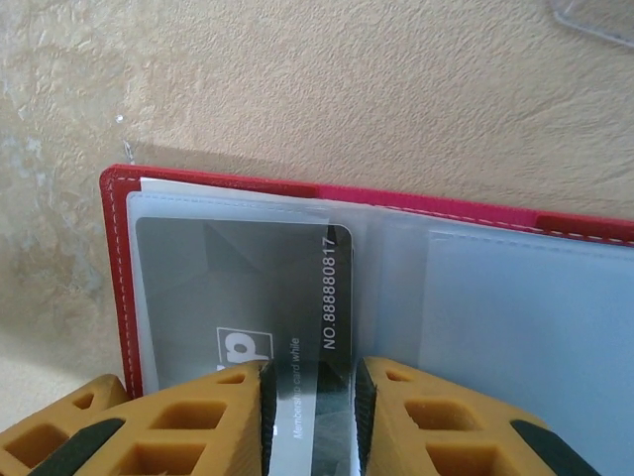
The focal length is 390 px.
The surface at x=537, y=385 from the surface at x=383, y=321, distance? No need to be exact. Looks like 0.04 m.
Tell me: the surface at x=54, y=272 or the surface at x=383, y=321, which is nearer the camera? The surface at x=383, y=321, it seems.
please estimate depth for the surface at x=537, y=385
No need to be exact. Estimated at 0.08 m.
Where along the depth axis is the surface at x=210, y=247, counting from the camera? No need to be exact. The camera is 0.09 m from the surface at x=210, y=247.
